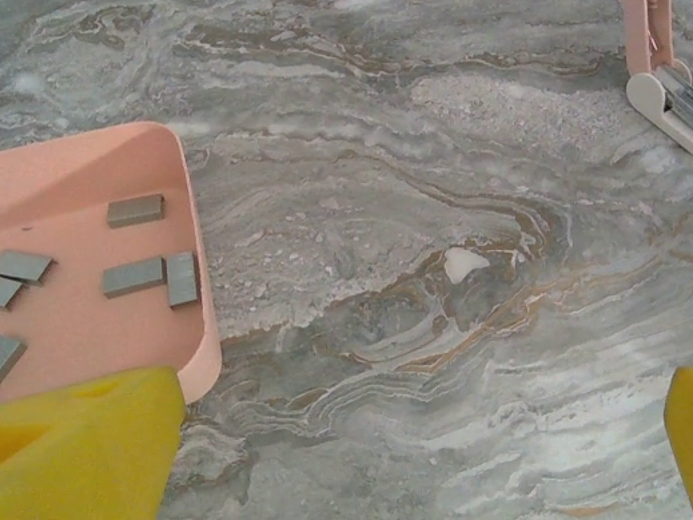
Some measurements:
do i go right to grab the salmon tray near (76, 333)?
No.

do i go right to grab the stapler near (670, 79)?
Yes.

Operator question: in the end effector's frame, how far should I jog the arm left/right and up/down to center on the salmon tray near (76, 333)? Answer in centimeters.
Move 15.3 cm to the left and 8.0 cm down.

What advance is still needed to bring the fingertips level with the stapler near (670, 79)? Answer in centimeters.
The stapler near (670, 79) is 24.0 cm ahead.

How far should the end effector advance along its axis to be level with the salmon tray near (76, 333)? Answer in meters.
About 0.111 m, forward only.

